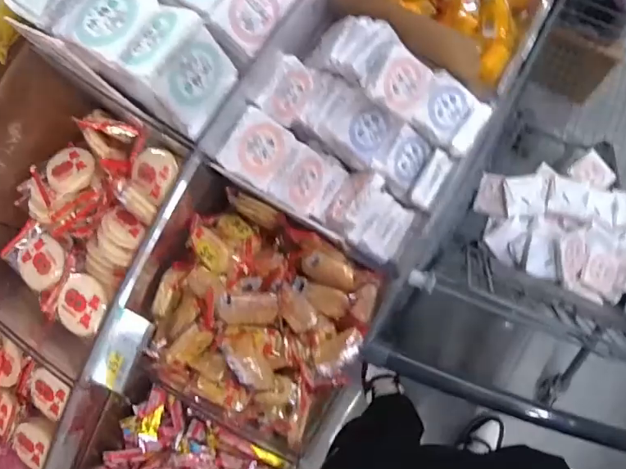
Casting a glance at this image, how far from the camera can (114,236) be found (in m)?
0.64

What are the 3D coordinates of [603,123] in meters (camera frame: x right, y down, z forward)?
(0.799, -0.302, 1.203)

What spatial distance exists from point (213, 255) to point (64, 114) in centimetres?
40.6

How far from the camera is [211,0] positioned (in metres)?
0.52

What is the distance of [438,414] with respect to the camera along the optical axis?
1.29 meters

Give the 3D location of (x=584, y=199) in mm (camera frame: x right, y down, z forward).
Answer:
(575, -68, 957)

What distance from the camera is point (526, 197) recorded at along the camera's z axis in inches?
38.03

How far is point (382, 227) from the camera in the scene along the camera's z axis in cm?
74.5

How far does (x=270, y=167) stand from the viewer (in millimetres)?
679

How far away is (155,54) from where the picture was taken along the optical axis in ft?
1.47

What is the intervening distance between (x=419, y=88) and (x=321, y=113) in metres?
0.14

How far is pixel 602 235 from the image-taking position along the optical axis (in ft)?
3.04

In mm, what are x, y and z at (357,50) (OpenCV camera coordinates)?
(55, -248, 646)

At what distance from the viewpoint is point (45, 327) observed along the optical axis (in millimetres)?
658
